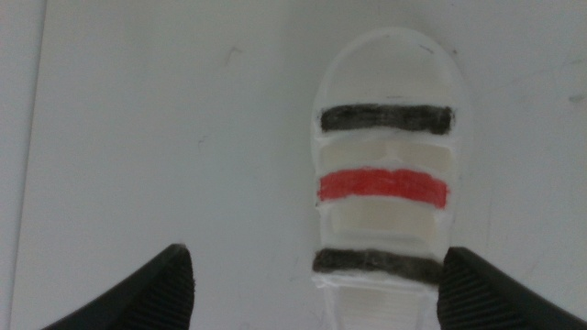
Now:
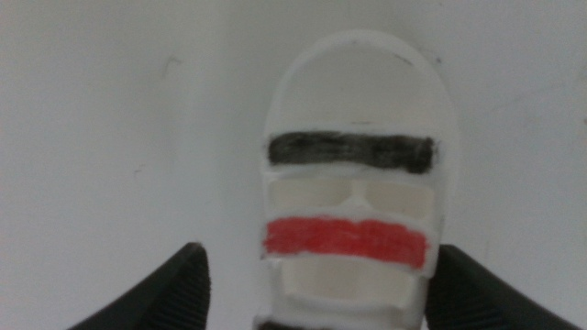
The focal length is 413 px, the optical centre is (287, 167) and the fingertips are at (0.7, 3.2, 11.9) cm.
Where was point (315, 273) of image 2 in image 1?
[360, 211]
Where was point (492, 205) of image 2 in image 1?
[496, 167]
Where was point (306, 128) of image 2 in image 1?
[351, 102]
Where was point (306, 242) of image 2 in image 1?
[353, 187]
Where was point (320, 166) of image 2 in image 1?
[362, 130]
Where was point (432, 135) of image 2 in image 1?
[450, 105]
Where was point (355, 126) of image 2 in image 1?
[389, 99]
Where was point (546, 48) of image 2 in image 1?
[537, 40]
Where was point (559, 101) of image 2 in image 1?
[548, 82]
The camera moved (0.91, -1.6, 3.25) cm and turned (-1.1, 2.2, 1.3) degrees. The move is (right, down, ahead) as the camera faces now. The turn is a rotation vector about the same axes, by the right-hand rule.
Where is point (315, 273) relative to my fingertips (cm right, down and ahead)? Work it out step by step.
In image 1: (360, 211)
Lens distortion: small
Without the rotation = (360, 211) rotated by (1.1, -2.2, -1.3) degrees = (345, 201)
Shift in y = 201 − 273 = -72 px
Pixels from centre = 201 − 167 = 34 px
Depth = (focal length × move down − pixels from centre × move ahead) ÷ shift = (413 × (-1.6) − 34 × 3.25) ÷ (-72) = (-660.8 − 110.5) ÷ (-72) = -771.3 ÷ (-72) = 10.7 cm
Right of the camera = (x − centre x) × depth ÷ focal length = (315 − 287) × 10.7 ÷ 413 = 0.7 cm
Down from the camera = (y − centre y) × depth ÷ focal length = (273 − 167) × 10.7 ÷ 413 = 2.7 cm
Offset = (right, down, depth) − fingertips = (0.7, 2.7, 10.7) − (0.7, 3.2, 11.9) = (0.0, -0.5, -1.2) cm
Between the fingers? yes
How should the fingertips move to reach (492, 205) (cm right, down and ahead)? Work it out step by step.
In image 1: (496, 167)
Lens distortion: small
Without the rotation = (496, 167) rotated by (1.1, -2.2, -1.3) degrees = (476, 155)
Shift in y = 155 − 205 = -50 px
Pixels from centre = 155 − 167 = -12 px
Depth = (focal length × move down − pixels from centre × move ahead) ÷ shift = (413 × (-1.6) − (-12) × 3.25) ÷ (-50) = (-660.8 − (-39)) ÷ (-50) = -621.8 ÷ (-50) = 12.4 cm
Right of the camera = (x − centre x) × depth ÷ focal length = (492 − 287) × 12.4 ÷ 413 = 6.2 cm
Down from the camera = (y − centre y) × depth ÷ focal length = (205 − 167) × 12.4 ÷ 413 = 1.1 cm
Offset = (right, down, depth) − fingertips = (6.2, 1.1, 12.4) − (0.7, 3.2, 11.9) = (5.5, -2.1, 0.5) cm
Between the fingers? no
